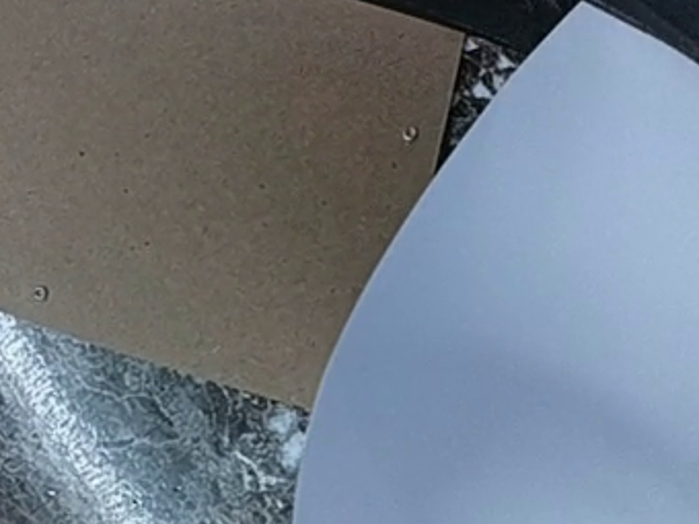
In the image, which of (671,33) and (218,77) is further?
(218,77)

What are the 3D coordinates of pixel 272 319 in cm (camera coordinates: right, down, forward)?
(-2.4, 1.8, 21.6)

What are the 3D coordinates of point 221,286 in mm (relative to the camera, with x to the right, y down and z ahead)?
(-40, 8, 218)

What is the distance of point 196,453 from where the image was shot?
215 millimetres

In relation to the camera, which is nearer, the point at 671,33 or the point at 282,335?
the point at 671,33

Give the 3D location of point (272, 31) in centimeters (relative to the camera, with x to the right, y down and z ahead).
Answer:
(-2.5, -7.8, 22.8)

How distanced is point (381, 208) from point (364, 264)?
1.8cm

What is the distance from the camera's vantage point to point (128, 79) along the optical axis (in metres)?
0.23

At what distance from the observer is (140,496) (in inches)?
8.41

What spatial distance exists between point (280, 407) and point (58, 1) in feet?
0.55

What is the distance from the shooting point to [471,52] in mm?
229

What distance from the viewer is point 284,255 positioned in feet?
0.72

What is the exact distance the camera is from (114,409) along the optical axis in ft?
0.71

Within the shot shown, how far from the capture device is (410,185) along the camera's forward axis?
0.22 metres

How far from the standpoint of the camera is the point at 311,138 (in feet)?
0.73

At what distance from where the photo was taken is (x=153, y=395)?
8.58 inches

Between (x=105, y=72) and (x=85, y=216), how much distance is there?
5.2 centimetres

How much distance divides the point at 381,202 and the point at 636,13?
0.11 metres

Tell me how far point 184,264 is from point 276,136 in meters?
0.05

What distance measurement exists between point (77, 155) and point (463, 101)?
13.2cm
